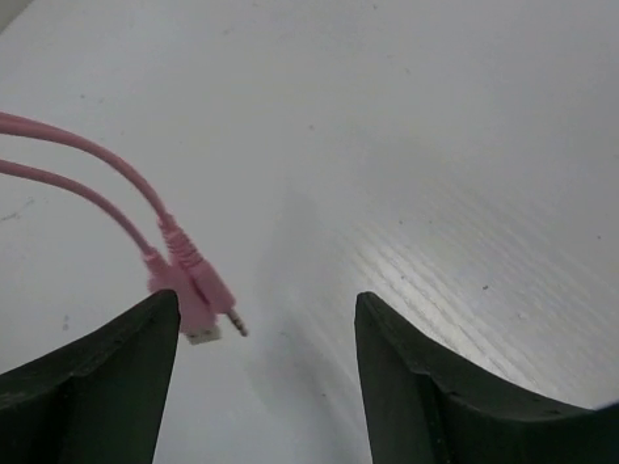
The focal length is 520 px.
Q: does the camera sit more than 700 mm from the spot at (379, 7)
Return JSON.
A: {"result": false}
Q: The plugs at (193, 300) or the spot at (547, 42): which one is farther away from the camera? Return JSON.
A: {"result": "spot at (547, 42)"}
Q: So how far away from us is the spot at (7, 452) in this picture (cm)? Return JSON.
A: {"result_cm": 5.8}
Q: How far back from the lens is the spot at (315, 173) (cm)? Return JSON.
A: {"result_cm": 25.9}
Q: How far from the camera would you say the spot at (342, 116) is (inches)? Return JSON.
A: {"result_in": 10.6}
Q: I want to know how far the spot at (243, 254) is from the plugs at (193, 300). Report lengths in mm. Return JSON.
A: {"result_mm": 75}
